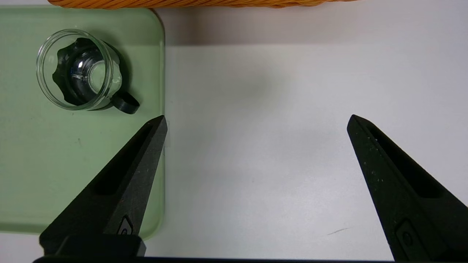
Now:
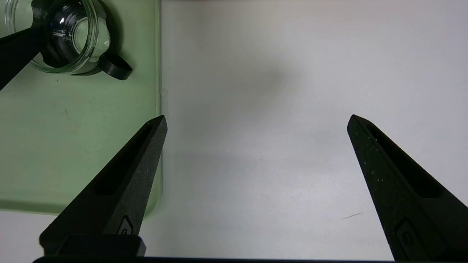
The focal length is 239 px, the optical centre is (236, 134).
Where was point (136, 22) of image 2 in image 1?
[143, 64]
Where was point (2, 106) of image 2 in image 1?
[22, 138]
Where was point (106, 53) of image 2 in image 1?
[118, 91]
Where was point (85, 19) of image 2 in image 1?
[101, 63]
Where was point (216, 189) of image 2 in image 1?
[214, 209]
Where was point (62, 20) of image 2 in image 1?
[80, 64]
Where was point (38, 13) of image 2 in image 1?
[62, 60]
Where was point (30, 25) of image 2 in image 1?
[54, 71]
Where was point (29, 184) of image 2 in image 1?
[42, 208]
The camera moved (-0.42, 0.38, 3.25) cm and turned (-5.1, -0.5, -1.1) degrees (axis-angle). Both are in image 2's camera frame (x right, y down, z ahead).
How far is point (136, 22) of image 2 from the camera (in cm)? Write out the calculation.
In image 1: (143, 64)
Lens distortion: small
Corrected for the turn = (143, 64) rotated by (5.1, 0.5, 1.1) degrees = (144, 39)
Disparity in y = 39 - 22 = 17 px
Pixels from centre = 39 - 134 = -95 px
Depth = (focal length * move down - pixels from centre * move ahead) / disparity = (239 * 0.38 - (-95) * 3.25) / 17 = (90.82 - (-308.75)) / 17 = 399.57 / 17 = 23.5 cm
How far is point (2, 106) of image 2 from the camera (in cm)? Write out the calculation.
In image 1: (22, 138)
Lens distortion: small
Corrected for the turn = (22, 138) rotated by (5.1, 0.5, 1.1) degrees = (25, 113)
Disparity in x = 25 - 2 = 23 px
Pixels from centre = 25 - 236 = -211 px
Depth = (focal length * move right - pixels from centre * move ahead) / disparity = (239 * (-0.42) - (-211) * 3.25) / 23 = (-100.38 - (-685.75)) / 23 = 585.37 / 23 = 25.5 cm
